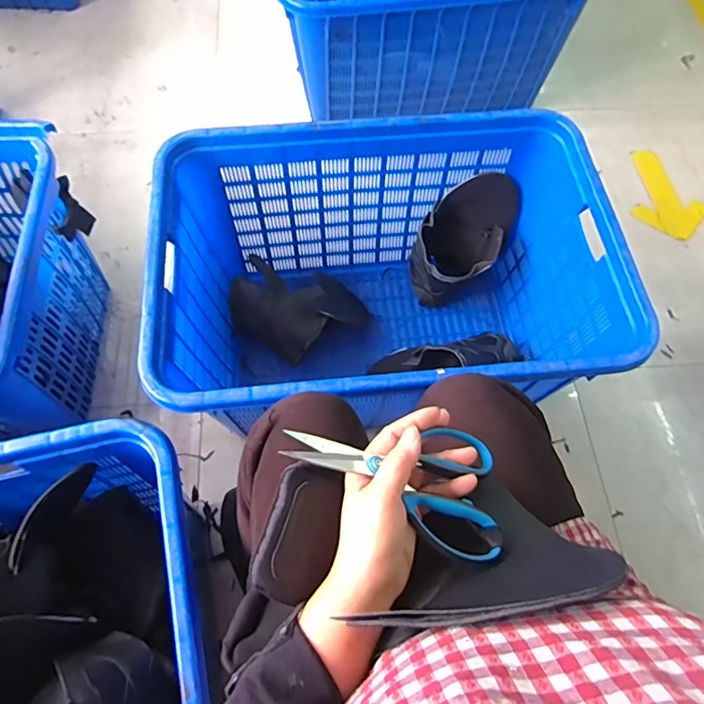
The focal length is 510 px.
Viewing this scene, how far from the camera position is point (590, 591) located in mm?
297

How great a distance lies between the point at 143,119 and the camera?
1.426 metres

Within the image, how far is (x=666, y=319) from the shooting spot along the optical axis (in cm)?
116.5

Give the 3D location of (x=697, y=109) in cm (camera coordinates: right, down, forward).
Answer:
(99.5, -69.9, 146.0)

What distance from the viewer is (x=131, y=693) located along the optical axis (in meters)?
0.562

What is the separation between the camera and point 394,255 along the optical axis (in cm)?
119.3

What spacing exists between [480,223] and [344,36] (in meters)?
0.511

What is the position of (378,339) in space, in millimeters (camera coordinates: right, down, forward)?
(59, -27, 1132)

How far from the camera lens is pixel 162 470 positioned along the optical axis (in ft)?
2.058

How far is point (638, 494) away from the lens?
3.327 feet

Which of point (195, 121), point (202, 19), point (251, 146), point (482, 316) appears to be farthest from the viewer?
point (202, 19)

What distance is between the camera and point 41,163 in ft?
2.773

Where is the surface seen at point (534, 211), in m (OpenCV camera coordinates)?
(0.363, -0.279, 1.006)

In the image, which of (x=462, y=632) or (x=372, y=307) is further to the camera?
(x=372, y=307)

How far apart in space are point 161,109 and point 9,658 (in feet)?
4.460

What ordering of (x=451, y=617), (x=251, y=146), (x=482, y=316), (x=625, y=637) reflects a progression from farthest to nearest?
(x=482, y=316) > (x=251, y=146) > (x=451, y=617) > (x=625, y=637)

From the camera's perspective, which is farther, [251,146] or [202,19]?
[202,19]

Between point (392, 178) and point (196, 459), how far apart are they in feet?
2.249

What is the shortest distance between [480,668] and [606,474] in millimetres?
889

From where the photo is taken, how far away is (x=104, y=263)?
120.8 cm

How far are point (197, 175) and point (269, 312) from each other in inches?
11.24

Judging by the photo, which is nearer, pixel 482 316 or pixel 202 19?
pixel 482 316

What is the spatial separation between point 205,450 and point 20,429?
0.323 m
